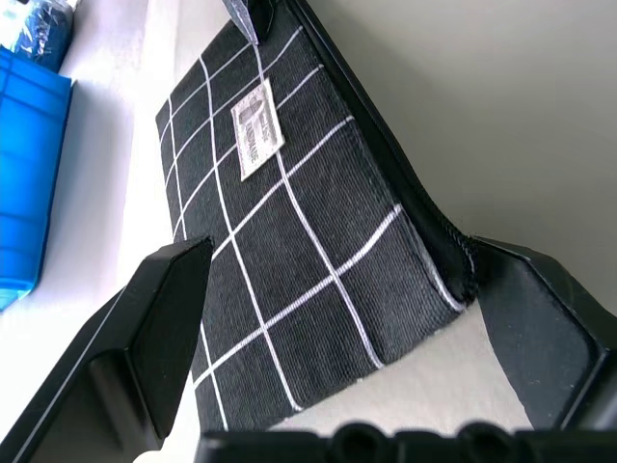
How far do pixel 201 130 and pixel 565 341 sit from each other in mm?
186

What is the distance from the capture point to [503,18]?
0.412 feet

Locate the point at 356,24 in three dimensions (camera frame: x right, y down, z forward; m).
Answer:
(0.021, -0.091, 0.165)

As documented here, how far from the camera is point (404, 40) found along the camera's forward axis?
5.81 inches

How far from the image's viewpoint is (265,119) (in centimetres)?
16.2

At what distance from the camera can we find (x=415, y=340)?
10.1cm

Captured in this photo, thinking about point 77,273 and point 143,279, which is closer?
point 143,279

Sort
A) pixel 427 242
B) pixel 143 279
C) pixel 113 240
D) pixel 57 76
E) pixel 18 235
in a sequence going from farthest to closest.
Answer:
1. pixel 57 76
2. pixel 18 235
3. pixel 113 240
4. pixel 427 242
5. pixel 143 279

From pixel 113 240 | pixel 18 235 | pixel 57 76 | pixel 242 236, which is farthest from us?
pixel 57 76

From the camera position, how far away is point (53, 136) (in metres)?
0.469

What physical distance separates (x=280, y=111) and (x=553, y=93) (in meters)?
0.097

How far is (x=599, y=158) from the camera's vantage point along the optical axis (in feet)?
0.322

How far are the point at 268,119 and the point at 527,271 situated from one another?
12.0 cm

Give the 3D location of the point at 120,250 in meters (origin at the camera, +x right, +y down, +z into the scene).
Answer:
(-0.143, 0.013, 0.287)

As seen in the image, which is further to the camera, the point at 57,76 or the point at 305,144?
the point at 57,76

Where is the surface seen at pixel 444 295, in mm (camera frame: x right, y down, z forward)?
(33, 15, 93)

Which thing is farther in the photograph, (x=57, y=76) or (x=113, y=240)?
(x=57, y=76)

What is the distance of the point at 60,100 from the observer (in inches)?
19.38

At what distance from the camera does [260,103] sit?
0.169 m

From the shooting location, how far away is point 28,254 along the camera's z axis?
1.320 ft

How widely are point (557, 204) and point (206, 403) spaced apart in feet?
0.467

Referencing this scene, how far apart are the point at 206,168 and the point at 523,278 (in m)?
0.151

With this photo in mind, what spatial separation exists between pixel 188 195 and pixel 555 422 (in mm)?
173
